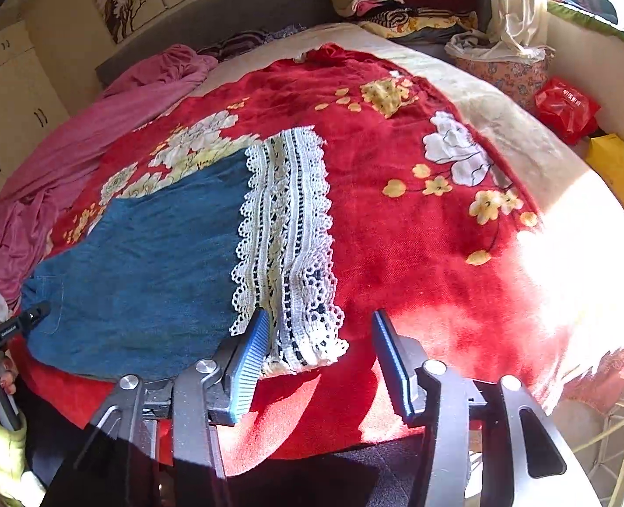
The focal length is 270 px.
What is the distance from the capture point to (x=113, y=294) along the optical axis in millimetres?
209

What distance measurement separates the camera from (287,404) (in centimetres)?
12.5

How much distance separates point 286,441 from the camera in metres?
0.11

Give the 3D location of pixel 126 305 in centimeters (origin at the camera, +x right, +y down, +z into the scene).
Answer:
(-16.4, 4.7, 19.3)

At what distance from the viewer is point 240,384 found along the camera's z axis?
0.07 meters

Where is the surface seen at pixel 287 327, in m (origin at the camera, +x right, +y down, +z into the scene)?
(-0.012, 0.035, 0.123)

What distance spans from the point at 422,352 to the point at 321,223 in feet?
0.33

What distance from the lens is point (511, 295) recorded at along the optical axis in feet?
0.37

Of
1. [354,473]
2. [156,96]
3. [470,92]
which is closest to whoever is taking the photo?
[354,473]

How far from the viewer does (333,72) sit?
402mm

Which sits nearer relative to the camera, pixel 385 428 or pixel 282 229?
pixel 385 428

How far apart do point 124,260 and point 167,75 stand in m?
1.13

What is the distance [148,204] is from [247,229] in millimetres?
167

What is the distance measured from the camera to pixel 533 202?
13.9 centimetres

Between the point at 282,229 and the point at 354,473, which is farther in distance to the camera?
the point at 282,229

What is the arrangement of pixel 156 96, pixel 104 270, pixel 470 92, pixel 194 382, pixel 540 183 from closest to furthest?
pixel 194 382, pixel 540 183, pixel 104 270, pixel 470 92, pixel 156 96

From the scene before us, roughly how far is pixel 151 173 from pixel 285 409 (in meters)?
0.40

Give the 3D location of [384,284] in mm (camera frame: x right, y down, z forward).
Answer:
(39, 17, 142)

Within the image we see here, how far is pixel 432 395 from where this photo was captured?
0.07 meters

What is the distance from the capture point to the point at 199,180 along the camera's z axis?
255mm

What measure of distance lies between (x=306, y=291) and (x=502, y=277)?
0.11 metres

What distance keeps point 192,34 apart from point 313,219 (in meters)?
2.23
